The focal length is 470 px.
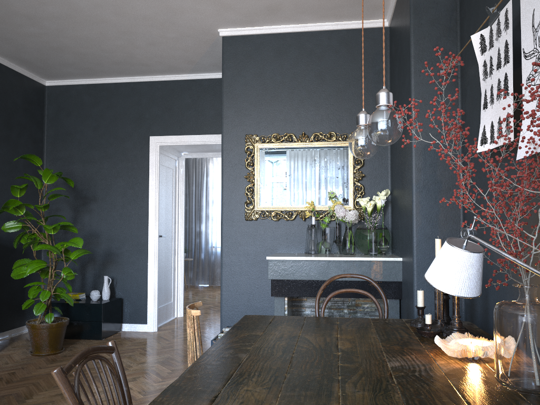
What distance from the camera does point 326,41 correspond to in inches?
163

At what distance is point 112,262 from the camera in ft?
18.2

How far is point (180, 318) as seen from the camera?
6.24 m

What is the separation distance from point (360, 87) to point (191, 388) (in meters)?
3.36

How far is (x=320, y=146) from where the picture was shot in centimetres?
410

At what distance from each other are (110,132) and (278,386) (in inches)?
194

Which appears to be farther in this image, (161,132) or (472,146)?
(161,132)

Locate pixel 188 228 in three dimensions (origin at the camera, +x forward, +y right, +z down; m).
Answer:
(10.13, -1.76, 0.39)

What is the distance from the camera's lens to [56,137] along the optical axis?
571 centimetres

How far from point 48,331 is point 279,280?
2.35m

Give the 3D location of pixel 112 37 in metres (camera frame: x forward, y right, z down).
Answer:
(4.44, -1.50, -1.64)

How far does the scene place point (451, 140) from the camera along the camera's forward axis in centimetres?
291

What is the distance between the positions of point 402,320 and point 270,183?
2.09 m

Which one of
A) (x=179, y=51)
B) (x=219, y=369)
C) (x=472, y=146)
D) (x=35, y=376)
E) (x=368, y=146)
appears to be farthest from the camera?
(x=179, y=51)

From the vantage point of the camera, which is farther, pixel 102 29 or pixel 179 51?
pixel 179 51

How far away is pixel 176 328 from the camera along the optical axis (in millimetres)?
5596

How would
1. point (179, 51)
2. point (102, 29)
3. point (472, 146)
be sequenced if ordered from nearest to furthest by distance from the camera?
point (472, 146)
point (102, 29)
point (179, 51)

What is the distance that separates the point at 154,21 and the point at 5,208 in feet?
7.14

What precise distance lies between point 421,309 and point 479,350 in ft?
2.14

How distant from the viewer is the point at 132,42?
457 centimetres

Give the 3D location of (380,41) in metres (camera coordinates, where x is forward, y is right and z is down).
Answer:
(4.09, 0.97, -1.47)

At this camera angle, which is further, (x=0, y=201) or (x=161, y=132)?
(x=161, y=132)

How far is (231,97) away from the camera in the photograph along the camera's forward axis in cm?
425
